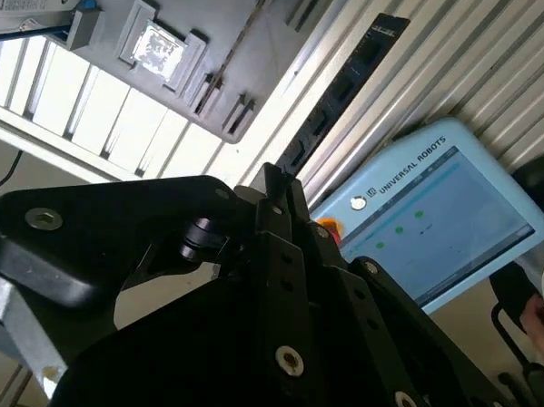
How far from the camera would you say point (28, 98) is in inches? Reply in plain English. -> Seen from the camera, point (28, 98) lies at a depth of 13.4 inches.
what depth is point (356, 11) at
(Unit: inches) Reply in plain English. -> Measured from the camera, point (356, 11) is 12.3 inches away.
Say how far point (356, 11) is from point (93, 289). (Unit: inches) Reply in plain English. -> Point (356, 11) and point (93, 289) sit about 12.9 inches from each other.
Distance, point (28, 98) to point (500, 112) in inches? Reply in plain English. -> The vector from point (28, 98) to point (500, 112) has a length of 18.7 inches.
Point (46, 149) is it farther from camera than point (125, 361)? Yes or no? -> Yes.
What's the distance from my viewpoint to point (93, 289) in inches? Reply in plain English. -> Point (93, 289) lies at roughly 2.6 inches from the camera.
